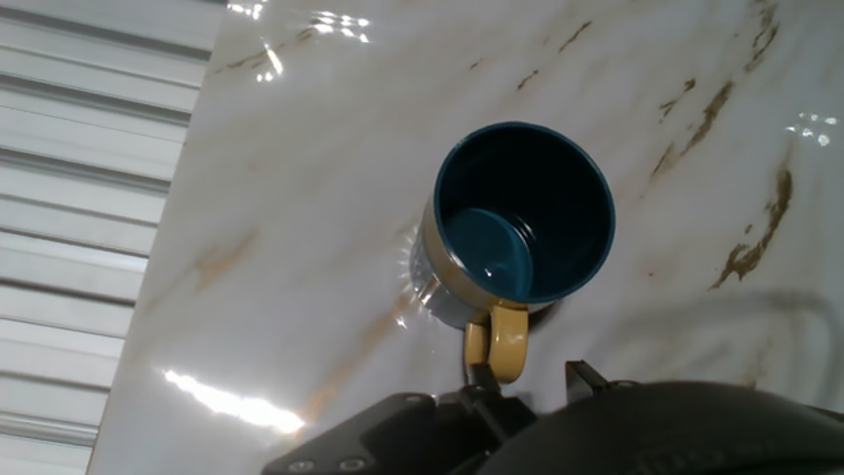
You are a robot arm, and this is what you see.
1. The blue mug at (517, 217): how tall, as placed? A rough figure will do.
Approx. 10 cm.
